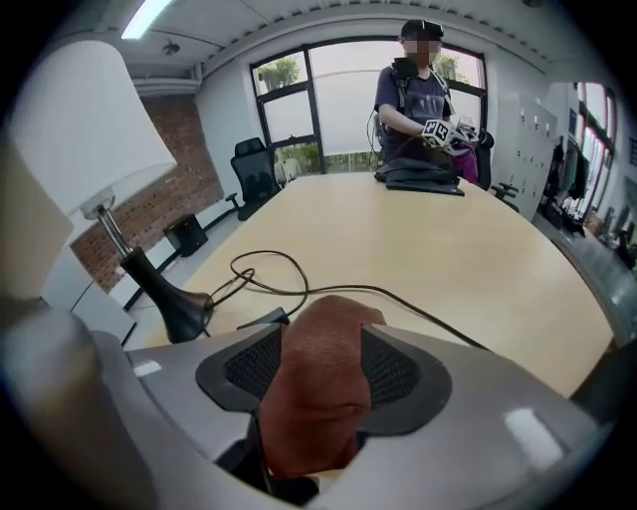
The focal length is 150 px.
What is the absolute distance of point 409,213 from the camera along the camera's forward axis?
344mm

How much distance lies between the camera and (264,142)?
211.3 cm

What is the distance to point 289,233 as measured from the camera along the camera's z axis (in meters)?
0.337

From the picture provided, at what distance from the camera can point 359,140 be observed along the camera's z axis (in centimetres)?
191.5

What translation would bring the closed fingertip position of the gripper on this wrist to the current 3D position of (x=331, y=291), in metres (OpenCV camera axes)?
(0.022, 0.002, 0.092)

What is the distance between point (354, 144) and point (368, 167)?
16.40 inches

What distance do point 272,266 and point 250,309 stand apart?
0.085 metres

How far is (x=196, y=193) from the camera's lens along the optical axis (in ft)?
6.837

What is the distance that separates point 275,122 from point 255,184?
4.447 feet

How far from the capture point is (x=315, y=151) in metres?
2.200

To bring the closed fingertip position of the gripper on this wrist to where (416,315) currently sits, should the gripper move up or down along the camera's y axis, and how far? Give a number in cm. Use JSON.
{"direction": "down", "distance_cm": 2.4}

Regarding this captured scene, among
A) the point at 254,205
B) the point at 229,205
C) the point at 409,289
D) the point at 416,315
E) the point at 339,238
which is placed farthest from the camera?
the point at 229,205

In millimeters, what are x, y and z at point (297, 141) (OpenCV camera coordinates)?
(-387, -1763, 2119)

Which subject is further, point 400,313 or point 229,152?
point 229,152

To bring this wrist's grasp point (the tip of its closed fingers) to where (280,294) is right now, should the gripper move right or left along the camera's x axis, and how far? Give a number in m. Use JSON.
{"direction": "left", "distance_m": 0.051}

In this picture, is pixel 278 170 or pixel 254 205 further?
pixel 278 170

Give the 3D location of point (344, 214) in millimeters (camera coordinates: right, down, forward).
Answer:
(62, -92, 378)

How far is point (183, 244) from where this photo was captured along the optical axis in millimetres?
1672

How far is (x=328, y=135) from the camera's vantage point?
6.436 feet

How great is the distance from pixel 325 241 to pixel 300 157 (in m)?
2.603

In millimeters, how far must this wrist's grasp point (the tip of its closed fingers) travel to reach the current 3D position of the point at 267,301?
114

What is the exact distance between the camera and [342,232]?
0.312 metres

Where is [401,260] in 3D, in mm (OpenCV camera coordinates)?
(131, 16, 227)

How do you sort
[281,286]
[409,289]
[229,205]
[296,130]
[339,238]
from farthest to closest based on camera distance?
[229,205]
[296,130]
[339,238]
[281,286]
[409,289]

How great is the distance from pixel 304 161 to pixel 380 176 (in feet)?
7.346

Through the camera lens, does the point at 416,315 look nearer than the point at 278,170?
Yes

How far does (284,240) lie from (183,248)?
2.335 meters
